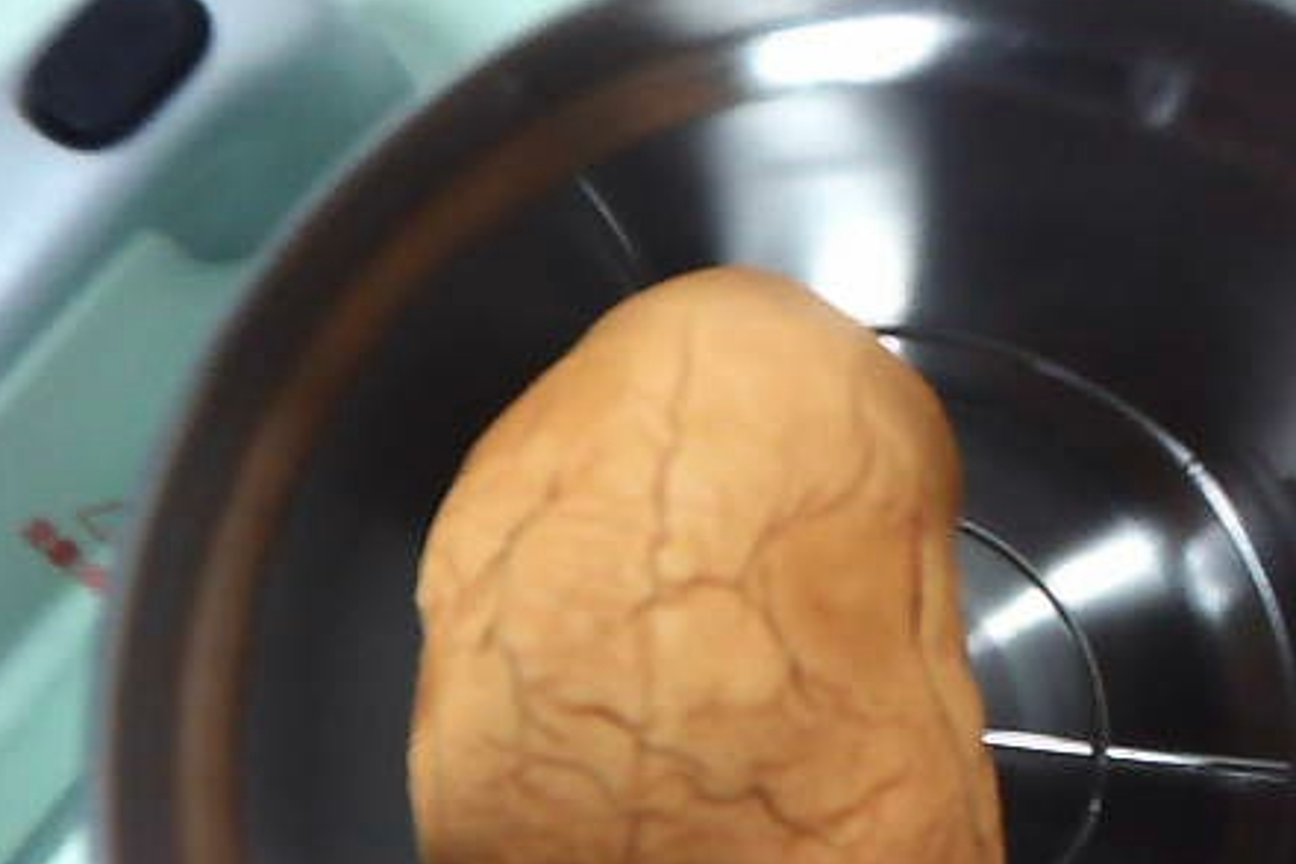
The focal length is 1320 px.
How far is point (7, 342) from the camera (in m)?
0.14
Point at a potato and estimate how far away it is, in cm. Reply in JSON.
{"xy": [703, 765], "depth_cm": 9.8}
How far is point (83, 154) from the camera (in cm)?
14.2
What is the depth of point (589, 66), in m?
0.13
